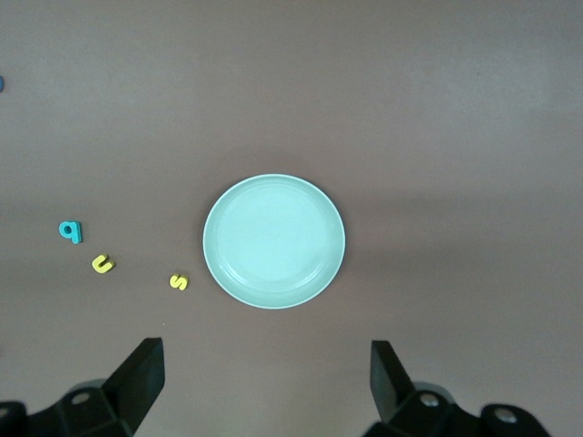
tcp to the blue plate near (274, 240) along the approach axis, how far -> about 35.1 centimeters
